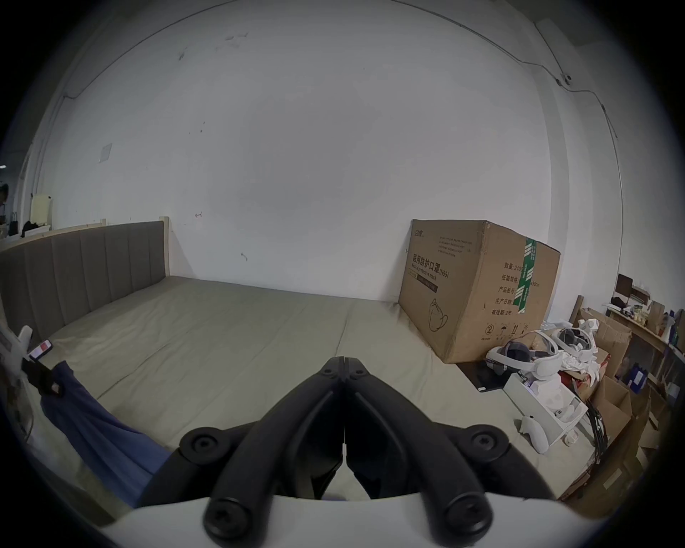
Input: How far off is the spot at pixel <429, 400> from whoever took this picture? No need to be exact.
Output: I'd say 43 centimeters.
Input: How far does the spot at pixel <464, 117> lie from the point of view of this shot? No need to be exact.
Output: Somewhere near 91 centimeters.
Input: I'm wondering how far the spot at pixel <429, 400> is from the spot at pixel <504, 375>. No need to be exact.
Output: It's about 33 centimeters.
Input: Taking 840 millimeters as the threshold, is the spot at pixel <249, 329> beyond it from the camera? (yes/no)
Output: no
